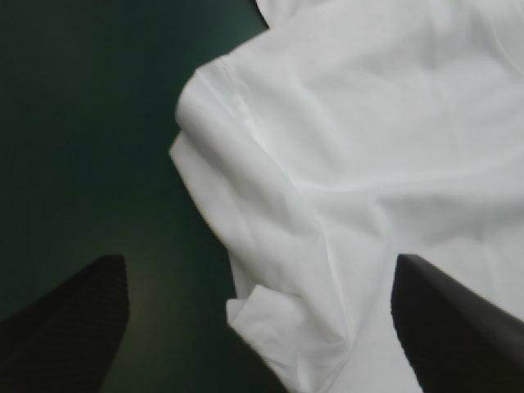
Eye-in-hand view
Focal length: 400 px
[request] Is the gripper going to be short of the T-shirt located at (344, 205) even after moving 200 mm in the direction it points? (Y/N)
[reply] N
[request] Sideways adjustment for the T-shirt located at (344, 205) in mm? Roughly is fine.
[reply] right 53 mm
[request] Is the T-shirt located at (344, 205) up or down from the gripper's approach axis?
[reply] down
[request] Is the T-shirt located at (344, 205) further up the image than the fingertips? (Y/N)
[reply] Y
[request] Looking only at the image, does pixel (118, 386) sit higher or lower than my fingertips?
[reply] lower
